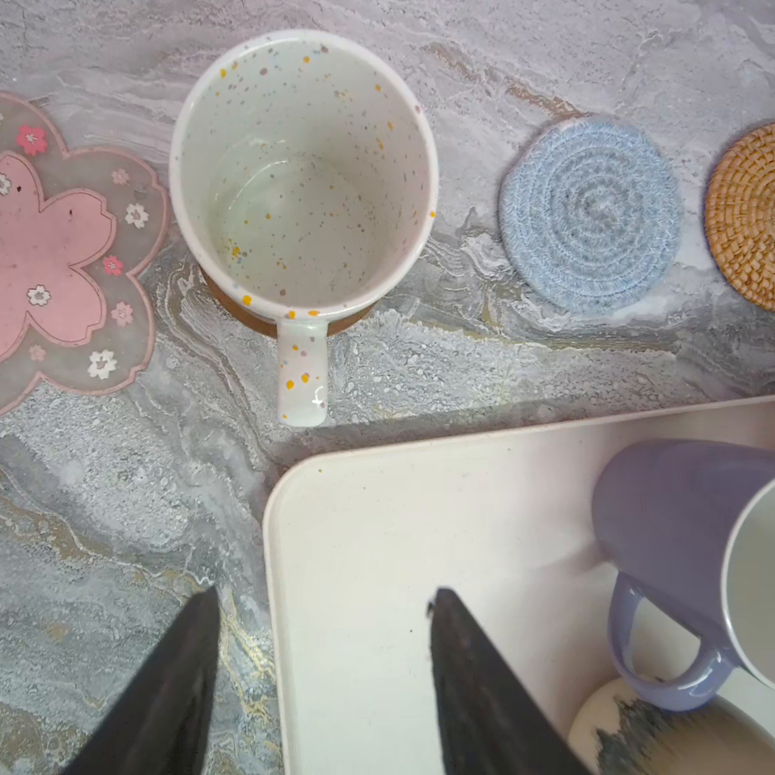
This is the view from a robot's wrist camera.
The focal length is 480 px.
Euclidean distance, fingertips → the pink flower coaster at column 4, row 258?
24.0 centimetres
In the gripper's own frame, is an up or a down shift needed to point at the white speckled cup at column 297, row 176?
up
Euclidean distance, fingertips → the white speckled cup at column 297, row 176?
19.7 centimetres
